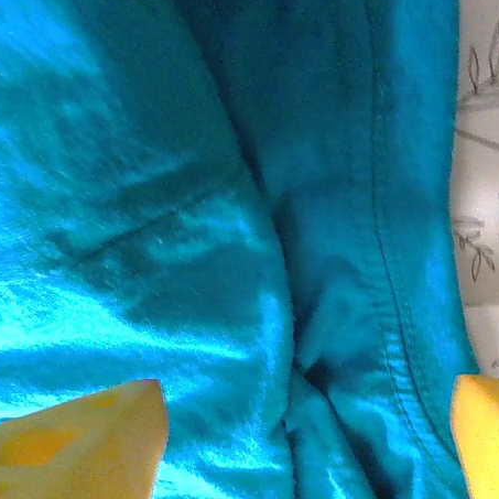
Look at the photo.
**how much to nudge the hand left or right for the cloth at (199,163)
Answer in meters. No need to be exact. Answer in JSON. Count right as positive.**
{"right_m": -0.02}

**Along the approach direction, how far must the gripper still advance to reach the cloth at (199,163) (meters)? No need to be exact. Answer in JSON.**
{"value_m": 0.02}

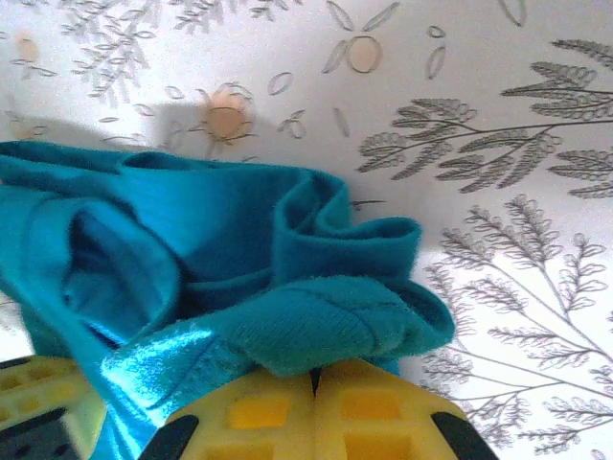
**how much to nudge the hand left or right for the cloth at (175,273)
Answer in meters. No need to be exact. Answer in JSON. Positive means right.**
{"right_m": -0.05}

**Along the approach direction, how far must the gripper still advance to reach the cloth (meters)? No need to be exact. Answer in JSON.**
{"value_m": 0.04}

